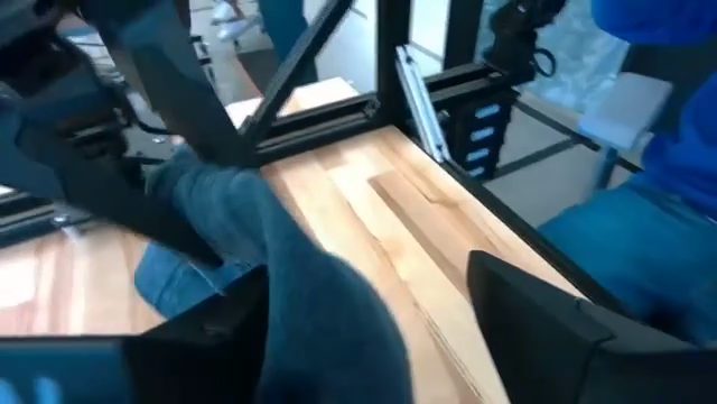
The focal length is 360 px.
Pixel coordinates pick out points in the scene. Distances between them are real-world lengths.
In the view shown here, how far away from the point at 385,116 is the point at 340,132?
0.071m

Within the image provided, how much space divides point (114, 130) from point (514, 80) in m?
0.576

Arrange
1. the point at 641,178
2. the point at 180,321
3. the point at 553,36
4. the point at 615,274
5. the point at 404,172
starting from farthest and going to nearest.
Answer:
the point at 553,36
the point at 641,178
the point at 615,274
the point at 404,172
the point at 180,321

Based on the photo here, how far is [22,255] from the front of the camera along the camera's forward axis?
37.3cm

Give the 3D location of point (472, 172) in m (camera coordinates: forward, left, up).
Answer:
(0.667, -0.204, 0.060)

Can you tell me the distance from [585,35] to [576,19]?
0.103 meters

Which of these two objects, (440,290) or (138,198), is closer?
(138,198)

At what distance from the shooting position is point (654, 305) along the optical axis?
55.5cm

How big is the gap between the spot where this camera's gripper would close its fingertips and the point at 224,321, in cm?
5.8

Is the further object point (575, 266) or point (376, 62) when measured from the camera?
point (376, 62)

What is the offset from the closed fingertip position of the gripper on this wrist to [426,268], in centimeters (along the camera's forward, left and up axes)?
(23.9, -5.2, -4.2)

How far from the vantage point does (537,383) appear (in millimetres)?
74

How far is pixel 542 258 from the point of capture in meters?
0.352

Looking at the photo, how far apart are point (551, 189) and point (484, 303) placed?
174.6 centimetres

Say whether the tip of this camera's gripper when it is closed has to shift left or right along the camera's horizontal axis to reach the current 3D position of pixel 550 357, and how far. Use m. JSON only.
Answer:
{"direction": "right", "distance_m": 0.027}

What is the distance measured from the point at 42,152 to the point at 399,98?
0.457 metres

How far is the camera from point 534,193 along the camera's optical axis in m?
1.607

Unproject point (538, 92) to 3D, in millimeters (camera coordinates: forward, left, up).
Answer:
(2306, -1133, 718)

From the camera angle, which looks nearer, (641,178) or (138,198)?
(138,198)

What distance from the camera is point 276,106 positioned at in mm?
419

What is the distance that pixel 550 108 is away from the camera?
216.6 cm

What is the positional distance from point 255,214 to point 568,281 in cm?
33.5

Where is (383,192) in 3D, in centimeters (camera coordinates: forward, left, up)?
(42.9, -2.7, 1.5)

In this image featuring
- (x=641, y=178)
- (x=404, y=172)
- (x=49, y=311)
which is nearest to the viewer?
(x=49, y=311)

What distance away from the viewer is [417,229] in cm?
38.5

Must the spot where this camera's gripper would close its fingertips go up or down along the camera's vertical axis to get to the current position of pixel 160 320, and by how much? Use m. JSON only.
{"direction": "down", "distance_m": 0.082}

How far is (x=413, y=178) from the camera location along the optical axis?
44.4 cm
